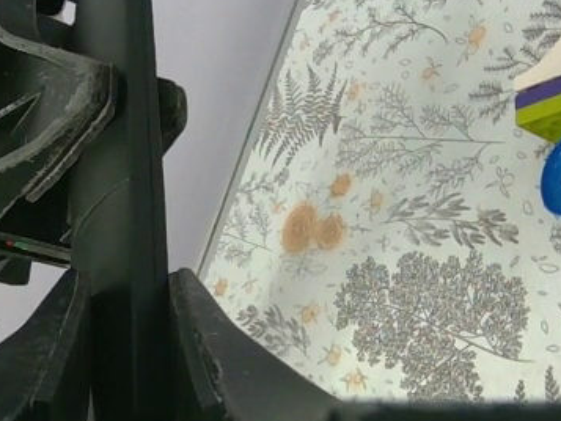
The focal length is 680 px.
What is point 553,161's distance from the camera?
1.349 ft

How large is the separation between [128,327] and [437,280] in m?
0.355

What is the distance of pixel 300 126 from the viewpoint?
2.063 feet

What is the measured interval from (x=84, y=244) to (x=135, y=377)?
1.76 inches

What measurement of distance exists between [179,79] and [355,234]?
0.310m

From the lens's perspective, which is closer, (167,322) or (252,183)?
(167,322)

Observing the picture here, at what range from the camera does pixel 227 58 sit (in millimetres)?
764

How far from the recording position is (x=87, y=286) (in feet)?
0.417

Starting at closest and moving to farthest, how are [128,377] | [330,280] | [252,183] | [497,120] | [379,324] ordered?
[128,377] → [497,120] → [379,324] → [330,280] → [252,183]

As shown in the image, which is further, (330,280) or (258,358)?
(330,280)

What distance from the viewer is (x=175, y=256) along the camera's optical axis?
30.75 inches

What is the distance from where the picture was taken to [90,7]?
7.80 inches

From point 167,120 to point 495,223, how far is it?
310mm

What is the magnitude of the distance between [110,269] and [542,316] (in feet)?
1.025

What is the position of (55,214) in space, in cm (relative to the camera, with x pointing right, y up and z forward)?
(-7.4, -0.1, 21.5)

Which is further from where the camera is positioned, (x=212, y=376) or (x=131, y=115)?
(x=131, y=115)

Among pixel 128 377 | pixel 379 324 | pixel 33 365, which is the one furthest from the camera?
pixel 379 324

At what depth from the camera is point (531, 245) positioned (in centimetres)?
41.7

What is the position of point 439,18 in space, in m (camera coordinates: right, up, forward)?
(0.112, 0.141, 0.528)

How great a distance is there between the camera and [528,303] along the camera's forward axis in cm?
40.8

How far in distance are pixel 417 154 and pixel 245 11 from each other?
0.341m

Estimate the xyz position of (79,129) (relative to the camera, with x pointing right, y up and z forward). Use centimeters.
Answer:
(-5.1, 2.1, 16.7)

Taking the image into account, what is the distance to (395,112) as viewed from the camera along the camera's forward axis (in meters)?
0.536
